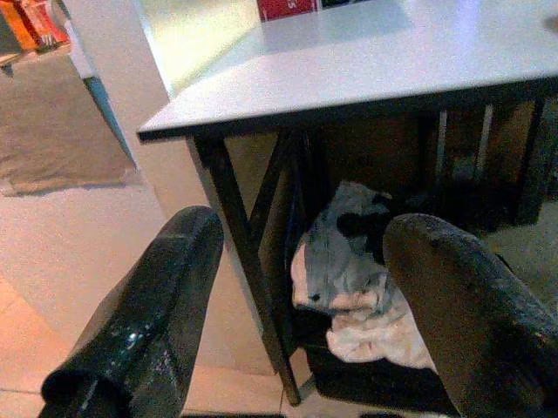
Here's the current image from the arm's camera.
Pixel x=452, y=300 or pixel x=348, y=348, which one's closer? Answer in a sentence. Pretty sure it's pixel x=452, y=300.
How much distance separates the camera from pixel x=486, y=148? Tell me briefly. Around 1000 mm.
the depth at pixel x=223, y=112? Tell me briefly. Approximately 343 mm.
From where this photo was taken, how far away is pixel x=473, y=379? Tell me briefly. Close to 66 mm.
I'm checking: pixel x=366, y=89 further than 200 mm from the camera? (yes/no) yes
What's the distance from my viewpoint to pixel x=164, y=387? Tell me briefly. Roughly 62 mm from the viewpoint.
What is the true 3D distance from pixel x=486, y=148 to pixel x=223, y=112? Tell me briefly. roughly 924 mm
